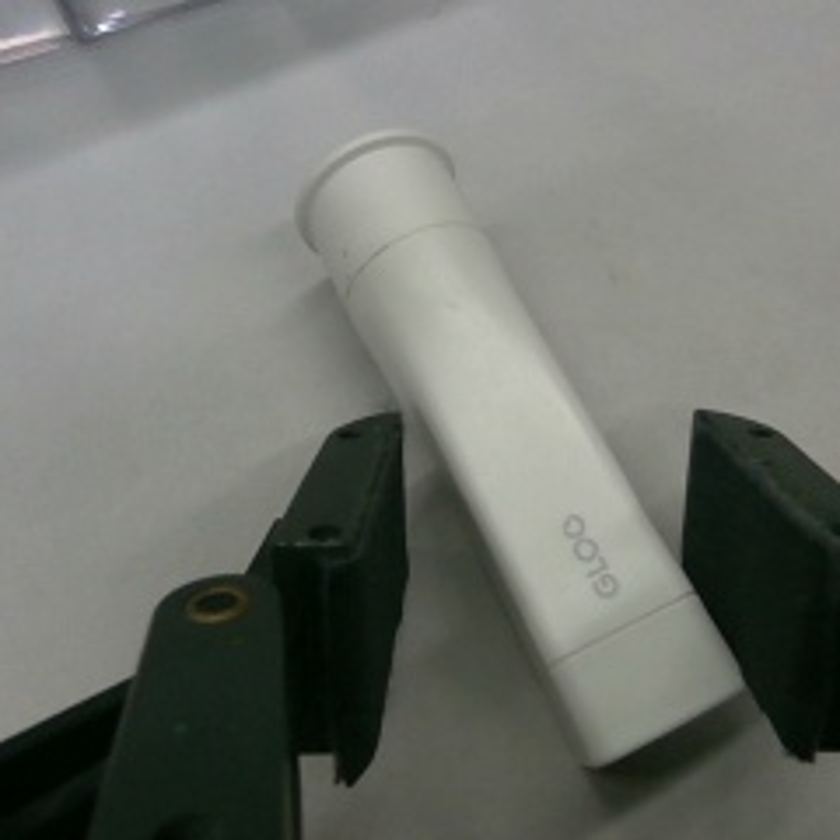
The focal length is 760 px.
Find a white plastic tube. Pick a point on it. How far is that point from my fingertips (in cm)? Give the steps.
Where the fingertips would meet: pixel (550, 471), depth ~ 11.4 cm
White plastic tube: pixel (631, 656), depth ~ 8.3 cm
Forward = object depth - fingertip depth = 8.3 - 11.4 = -3.1 cm
Right of the fingertips ~ 0.6 cm
Down from the fingertips ~ 1.8 cm
Total distance = sqrt(forward**2 + right**2 + down**2) = sqrt((-3.1)**2 + 0.6**2 + 1.8**2) = 3.6 cm
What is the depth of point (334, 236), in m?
0.111
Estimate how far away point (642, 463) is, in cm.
11.6
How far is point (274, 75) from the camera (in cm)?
15.4
